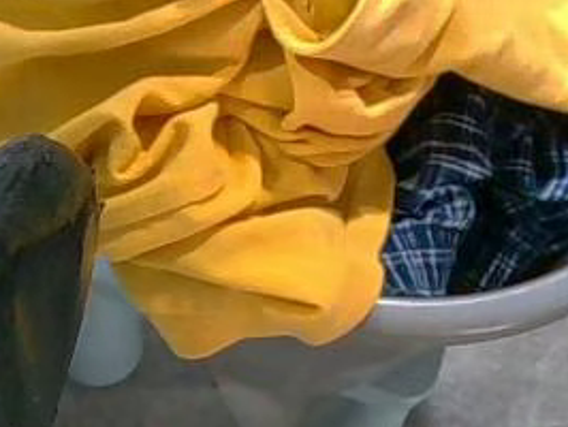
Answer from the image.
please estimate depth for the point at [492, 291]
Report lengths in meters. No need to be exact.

roughly 0.35 m

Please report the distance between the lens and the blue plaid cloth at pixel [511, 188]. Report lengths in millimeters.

roughly 366 mm

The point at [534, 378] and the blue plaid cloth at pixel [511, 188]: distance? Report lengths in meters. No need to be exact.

roughly 0.64 m

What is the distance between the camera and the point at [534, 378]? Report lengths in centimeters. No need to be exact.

roughly 95 cm

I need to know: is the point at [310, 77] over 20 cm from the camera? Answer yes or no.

yes

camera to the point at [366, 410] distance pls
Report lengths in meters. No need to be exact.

roughly 0.72 m

